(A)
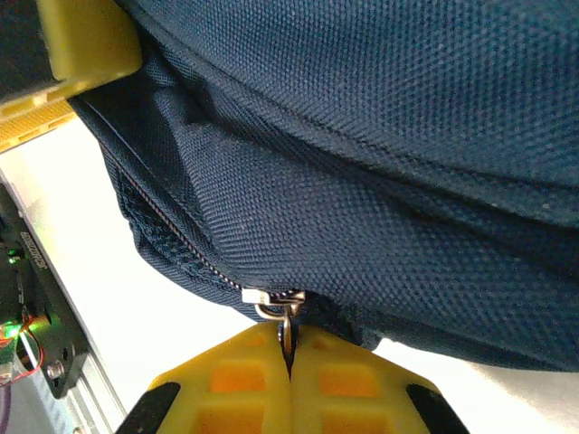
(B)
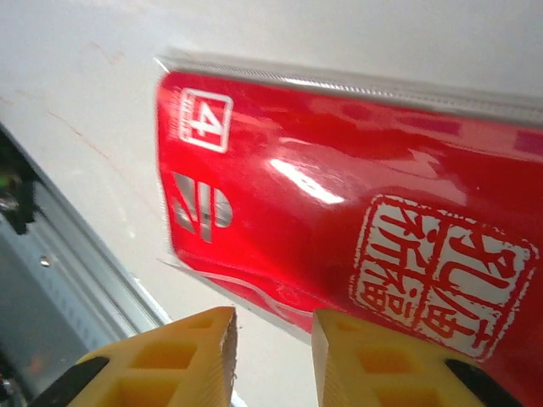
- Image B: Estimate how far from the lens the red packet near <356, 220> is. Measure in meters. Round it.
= 0.09
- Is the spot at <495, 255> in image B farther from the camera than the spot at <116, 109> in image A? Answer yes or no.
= no
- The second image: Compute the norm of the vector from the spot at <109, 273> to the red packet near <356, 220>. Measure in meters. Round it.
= 0.17
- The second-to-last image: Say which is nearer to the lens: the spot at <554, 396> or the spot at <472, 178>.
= spot at <472, 178>
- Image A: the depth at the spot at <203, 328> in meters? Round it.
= 0.17
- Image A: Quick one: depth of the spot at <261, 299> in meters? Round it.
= 0.08
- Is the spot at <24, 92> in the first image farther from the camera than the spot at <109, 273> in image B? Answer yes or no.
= no
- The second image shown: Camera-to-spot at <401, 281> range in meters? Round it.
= 0.08
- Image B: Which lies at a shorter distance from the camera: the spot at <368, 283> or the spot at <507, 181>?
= spot at <507, 181>
